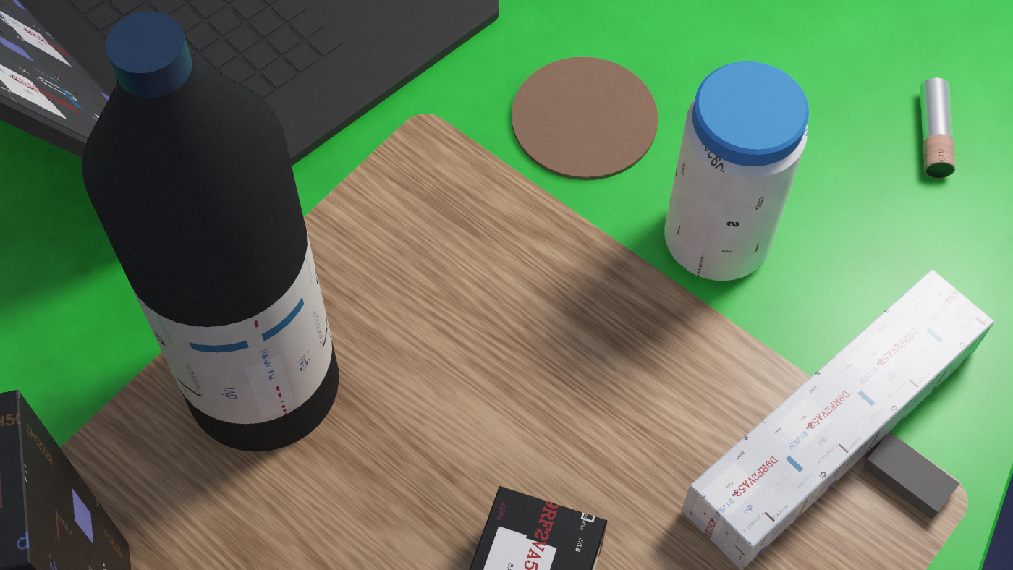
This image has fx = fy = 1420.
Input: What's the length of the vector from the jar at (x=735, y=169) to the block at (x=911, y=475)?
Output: The distance of the jar at (x=735, y=169) from the block at (x=911, y=475) is about 19.7 cm.
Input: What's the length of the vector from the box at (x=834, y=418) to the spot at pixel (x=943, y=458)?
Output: The distance of the box at (x=834, y=418) from the spot at pixel (x=943, y=458) is about 8.1 cm.
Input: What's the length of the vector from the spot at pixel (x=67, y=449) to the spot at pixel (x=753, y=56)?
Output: The distance of the spot at pixel (x=67, y=449) from the spot at pixel (x=753, y=56) is about 49.5 cm.
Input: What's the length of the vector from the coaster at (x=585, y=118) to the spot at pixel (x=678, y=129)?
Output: The distance of the coaster at (x=585, y=118) from the spot at pixel (x=678, y=129) is about 6.0 cm.
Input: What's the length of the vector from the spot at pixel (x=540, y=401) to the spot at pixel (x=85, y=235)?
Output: The distance of the spot at pixel (x=540, y=401) from the spot at pixel (x=85, y=235) is about 29.7 cm.
